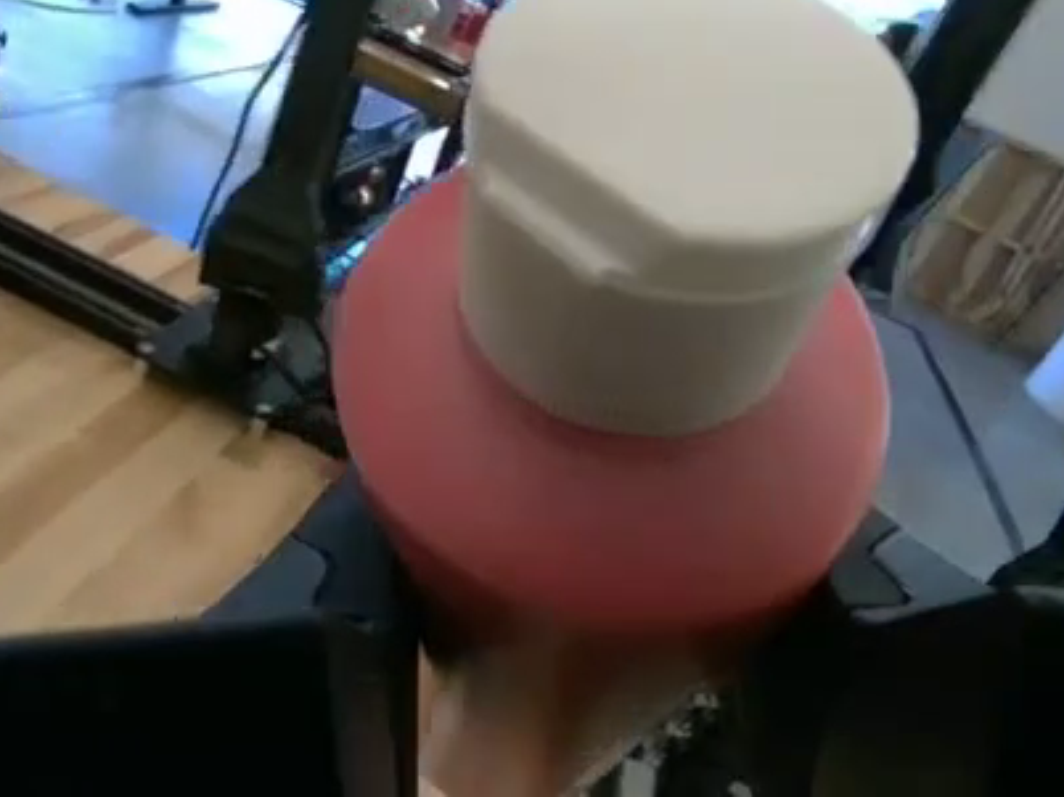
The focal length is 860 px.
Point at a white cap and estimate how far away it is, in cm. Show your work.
Pixel: (694, 125)
Edge pixels: (474, 76), (825, 293)
Apparent size = sqrt((825 - 474)**2 + (293 - 76)**2) = 413 px
True size ~ 2.9 cm
Distance from the camera = focal length * true size / apparent size = 860 * 2.9 / 413 = 6.0 cm
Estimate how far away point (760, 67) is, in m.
0.063
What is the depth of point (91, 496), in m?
0.561
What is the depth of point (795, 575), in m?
0.071
